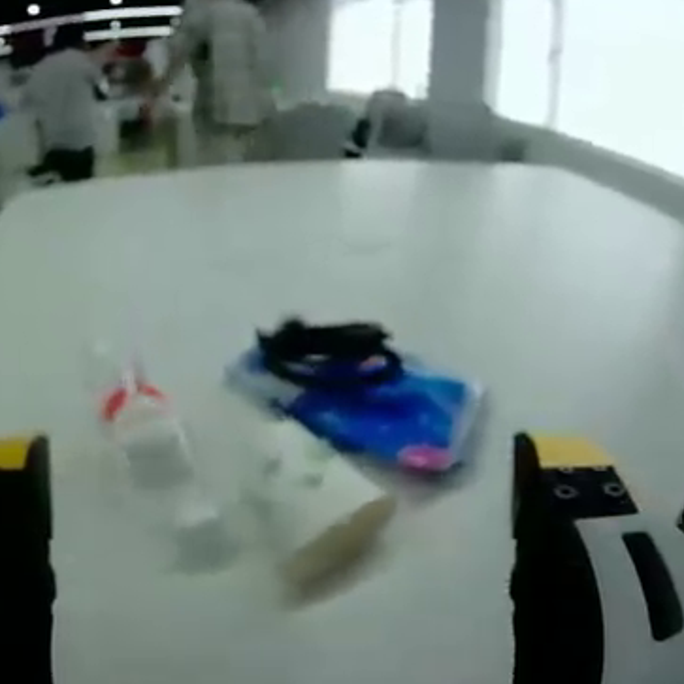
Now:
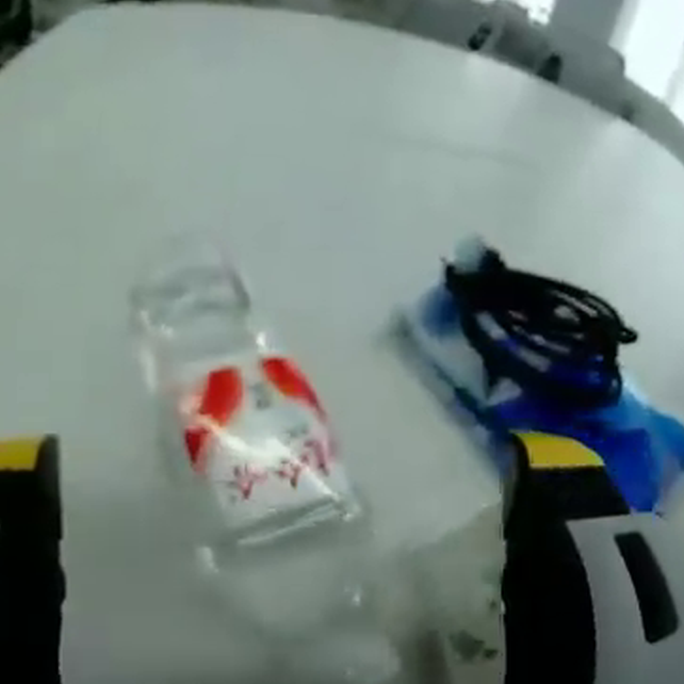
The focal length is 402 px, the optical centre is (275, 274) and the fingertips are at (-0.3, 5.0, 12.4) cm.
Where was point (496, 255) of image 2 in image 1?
[298, 320]
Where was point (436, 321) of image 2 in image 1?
[256, 367]
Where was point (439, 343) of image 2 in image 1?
[256, 378]
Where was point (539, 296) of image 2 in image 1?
[337, 336]
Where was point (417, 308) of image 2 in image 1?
[239, 363]
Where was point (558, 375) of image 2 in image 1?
[326, 374]
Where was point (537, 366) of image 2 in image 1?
[311, 373]
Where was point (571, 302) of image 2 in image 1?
[352, 333]
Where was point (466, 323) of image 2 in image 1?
[273, 364]
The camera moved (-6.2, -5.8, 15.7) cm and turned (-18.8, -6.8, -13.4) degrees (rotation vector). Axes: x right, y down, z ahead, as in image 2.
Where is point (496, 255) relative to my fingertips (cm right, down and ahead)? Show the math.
Match in image 1: (298, 320)
Lens distortion: too large to triangulate
Depth ≈ 20.9 cm
Right of the camera ≈ 12.9 cm
Down from the camera ≈ -1.1 cm
Offset = (right, down, depth) − fingertips = (12.9, -1.1, 20.9) − (-0.3, 5.0, 12.4) = (13.2, -6.1, 8.5) cm
Between the fingers? no
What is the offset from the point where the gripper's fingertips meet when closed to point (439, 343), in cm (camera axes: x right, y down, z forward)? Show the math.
Match in image 1: (256, 378)
Lens distortion: too large to triangulate
Depth ≈ 18.3 cm
Right of the camera ≈ 8.0 cm
Down from the camera ≈ 3.4 cm
Offset = (right, down, depth) − fingertips = (8.0, 3.4, 18.3) − (-0.3, 5.0, 12.4) = (8.3, -1.6, 5.9) cm
Between the fingers? no
